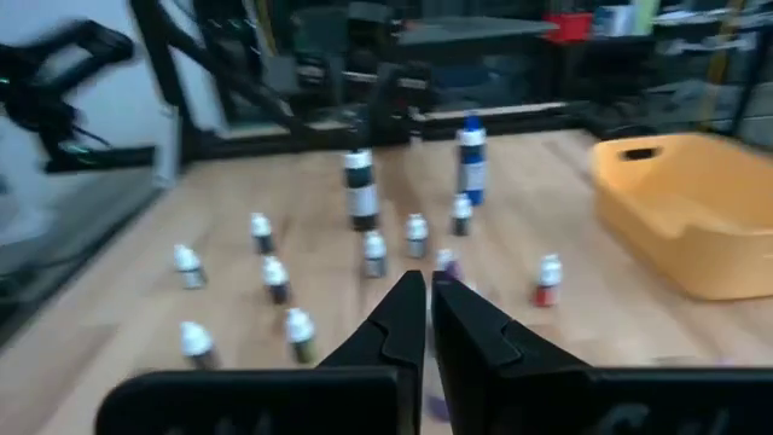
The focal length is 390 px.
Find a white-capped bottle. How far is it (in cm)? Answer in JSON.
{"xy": [186, 259], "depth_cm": 38.5}
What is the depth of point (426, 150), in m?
0.686
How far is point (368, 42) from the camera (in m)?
0.510
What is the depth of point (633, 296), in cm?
34.4
